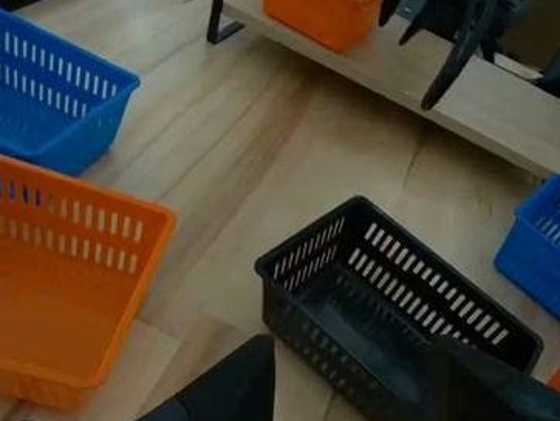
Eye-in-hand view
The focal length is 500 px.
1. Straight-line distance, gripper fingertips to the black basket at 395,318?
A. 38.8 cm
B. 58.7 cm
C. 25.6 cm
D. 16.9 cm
C
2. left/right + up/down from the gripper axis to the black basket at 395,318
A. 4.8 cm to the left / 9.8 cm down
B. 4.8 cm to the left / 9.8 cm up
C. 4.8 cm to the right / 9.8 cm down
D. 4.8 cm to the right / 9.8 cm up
C
